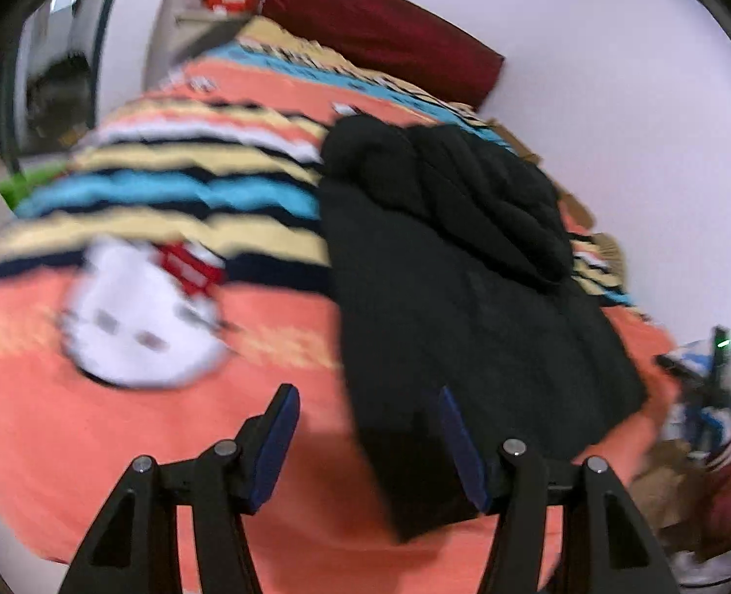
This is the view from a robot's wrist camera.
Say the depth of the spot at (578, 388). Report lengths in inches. 8.8
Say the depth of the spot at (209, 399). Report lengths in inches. 6.7
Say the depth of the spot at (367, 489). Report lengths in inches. 6.5
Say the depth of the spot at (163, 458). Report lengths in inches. 5.3
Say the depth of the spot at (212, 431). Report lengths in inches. 6.3
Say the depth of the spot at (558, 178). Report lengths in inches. 44.8
